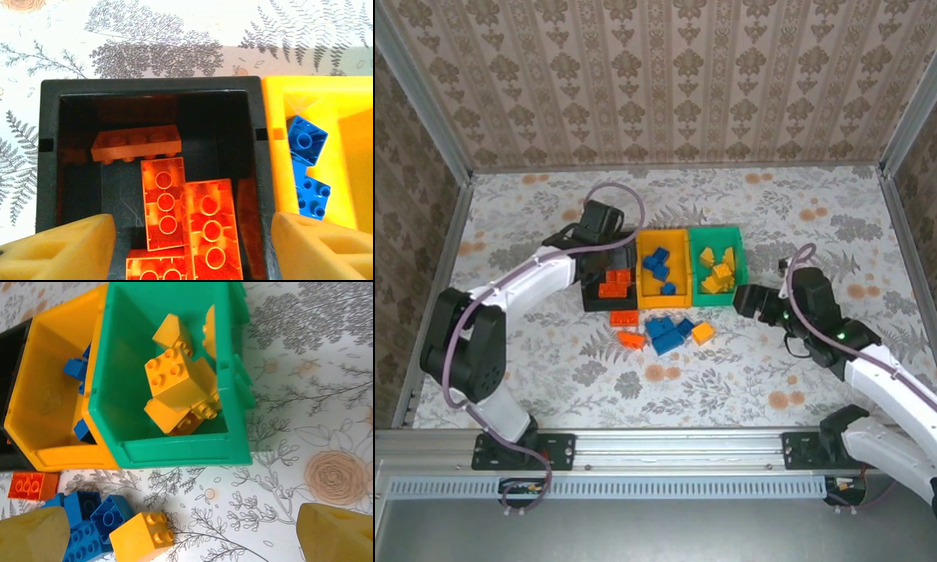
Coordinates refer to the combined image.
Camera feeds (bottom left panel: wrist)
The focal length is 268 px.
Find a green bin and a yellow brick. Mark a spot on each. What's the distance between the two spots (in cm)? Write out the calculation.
Green bin: pixel (178, 453), depth ≈ 21.4 cm
Yellow brick: pixel (140, 539), depth ≈ 21.4 cm
Gap across the image ≈ 7.5 cm
Depth gap = 21.4 − 21.4 = 0.0 cm
Total distance = √(gap across the image² + depth gap²) = √(7.5² + 0.0²) = 7.5 cm
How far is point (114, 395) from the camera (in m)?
0.233
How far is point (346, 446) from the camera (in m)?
0.192
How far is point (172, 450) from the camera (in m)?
0.215
